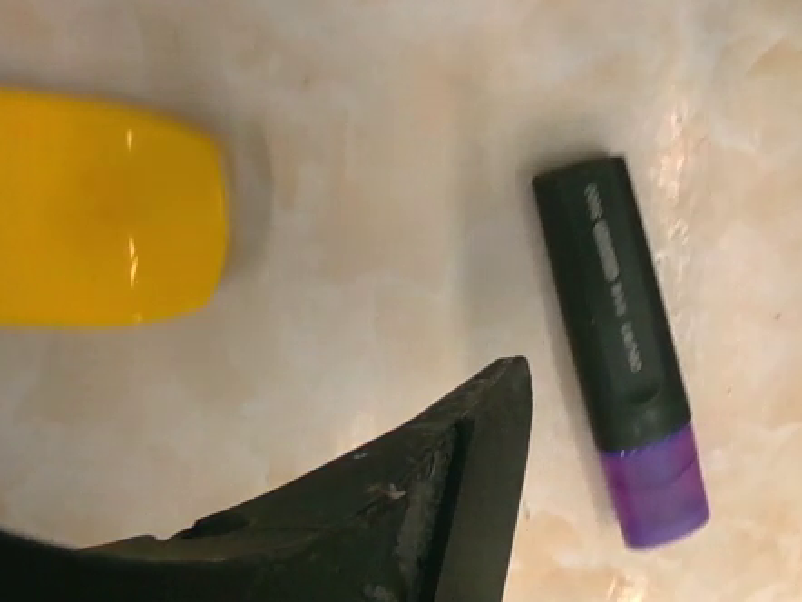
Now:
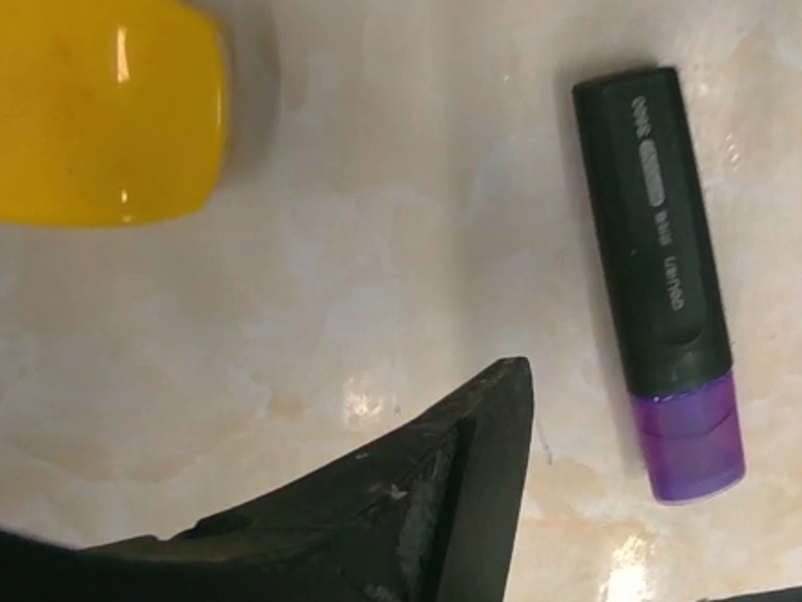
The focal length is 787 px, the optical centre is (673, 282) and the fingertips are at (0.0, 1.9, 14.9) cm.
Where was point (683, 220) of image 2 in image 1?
[637, 290]
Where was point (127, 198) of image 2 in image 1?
[140, 299]
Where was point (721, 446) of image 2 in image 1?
[686, 494]
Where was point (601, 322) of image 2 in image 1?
[568, 384]
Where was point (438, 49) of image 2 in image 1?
[411, 153]
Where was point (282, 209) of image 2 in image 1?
[275, 300]
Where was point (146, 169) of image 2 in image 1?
[157, 273]
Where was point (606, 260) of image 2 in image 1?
[569, 329]
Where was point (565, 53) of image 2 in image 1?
[524, 150]
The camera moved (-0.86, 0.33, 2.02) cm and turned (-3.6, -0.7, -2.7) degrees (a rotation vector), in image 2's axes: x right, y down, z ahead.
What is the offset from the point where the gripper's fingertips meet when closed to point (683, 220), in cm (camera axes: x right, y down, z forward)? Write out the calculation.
In image 1: (637, 290)
Lens distortion: small
Corrected for the turn = (637, 290) rotated by (3.6, 0.7, 2.7) degrees = (647, 239)
Parallax in x = 647 - 683 = -36 px
Pixels from centre = 647 - 673 = -26 px
Depth = (focal length * move right - pixels from centre * move ahead) / parallax = (787 * (-0.86) - (-26) * 2.02) / (-36) = (-676.82 - (-52.52)) / (-36) = -624.3 / (-36) = 17.3 cm
Right of the camera = (x - centre x) * depth / focal length = (683 - 673) * 17.3 / 787 = 0.2 cm
Down from the camera = (y - centre y) * depth / focal length = (220 - 282) * 17.3 / 787 = -1.4 cm
Offset = (right, down, depth) - fingertips = (0.2, -1.4, 17.3) - (0.0, 1.9, 14.9) = (0.2, -3.3, 2.4) cm
If I closed now, would that point be between the fingertips? no
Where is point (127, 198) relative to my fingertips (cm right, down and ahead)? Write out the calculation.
In image 1: (140, 299)
Lens distortion: small
Corrected for the turn = (140, 299) rotated by (3.6, 0.7, 2.7) degrees = (154, 225)
Parallax in x = 154 - 127 = 27 px
Pixels from centre = 154 - 673 = -519 px
Depth = (focal length * move right - pixels from centre * move ahead) / parallax = (787 * (-0.86) - (-519) * 2.02) / 27 = (-676.82 - (-1048.38)) / 27 = 371.56 / 27 = 13.8 cm
Right of the camera = (x - centre x) * depth / focal length = (127 - 673) * 13.8 / 787 = -9.6 cm
Down from the camera = (y - centre y) * depth / focal length = (198 - 282) * 13.8 / 787 = -1.5 cm
Offset = (right, down, depth) - fingertips = (-9.6, -1.5, 13.8) - (0.0, 1.9, 14.9) = (-9.6, -3.4, -1.1) cm
If I closed now, would that point be between the fingertips? no
